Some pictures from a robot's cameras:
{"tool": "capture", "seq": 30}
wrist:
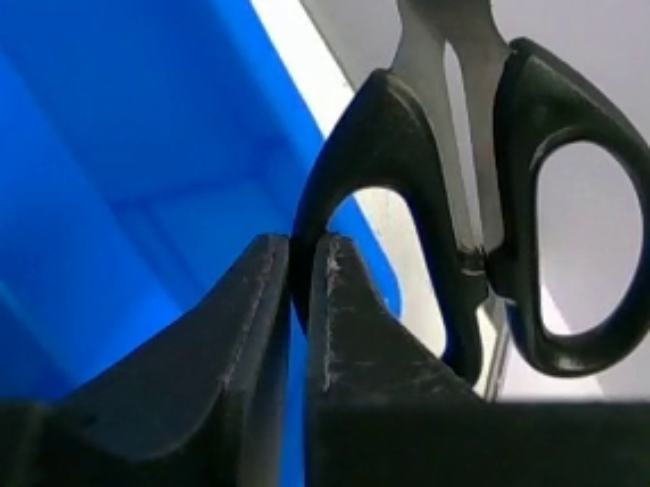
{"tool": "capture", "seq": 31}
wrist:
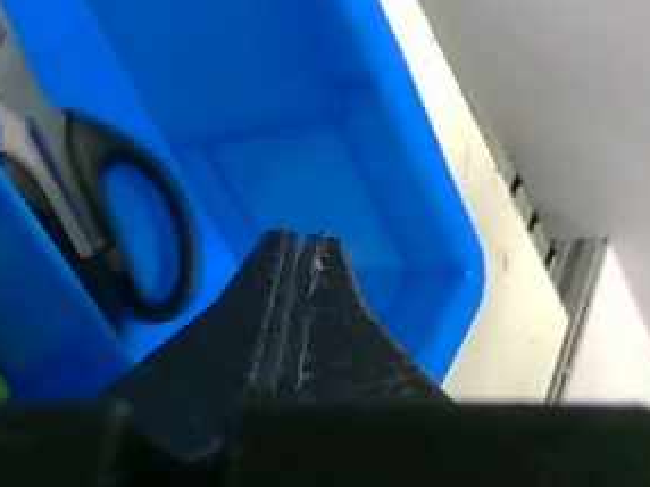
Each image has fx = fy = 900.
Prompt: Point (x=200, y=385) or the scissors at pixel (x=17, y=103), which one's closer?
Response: The nearer one is point (x=200, y=385).

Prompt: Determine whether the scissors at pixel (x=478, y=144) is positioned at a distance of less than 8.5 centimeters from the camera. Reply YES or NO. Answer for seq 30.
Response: NO

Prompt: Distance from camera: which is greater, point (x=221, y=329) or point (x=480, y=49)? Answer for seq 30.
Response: I think point (x=480, y=49).

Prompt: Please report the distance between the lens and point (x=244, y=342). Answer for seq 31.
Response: Roughly 9.8 centimeters from the viewpoint.

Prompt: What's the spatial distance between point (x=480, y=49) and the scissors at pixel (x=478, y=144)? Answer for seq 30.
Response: It's about 1.6 centimeters.

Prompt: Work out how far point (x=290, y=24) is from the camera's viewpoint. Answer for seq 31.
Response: Its depth is about 20.6 centimeters.

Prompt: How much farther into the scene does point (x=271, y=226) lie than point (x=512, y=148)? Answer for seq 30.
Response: It's 12.2 centimeters farther away.

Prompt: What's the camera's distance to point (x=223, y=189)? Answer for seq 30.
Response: Estimated at 26.0 centimeters.

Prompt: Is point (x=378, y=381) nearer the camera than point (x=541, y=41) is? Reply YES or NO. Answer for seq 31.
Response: YES

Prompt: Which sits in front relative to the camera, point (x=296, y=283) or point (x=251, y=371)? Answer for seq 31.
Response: Closer: point (x=251, y=371)

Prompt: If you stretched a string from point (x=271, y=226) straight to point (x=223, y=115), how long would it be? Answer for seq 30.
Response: I'd say 3.9 centimeters.

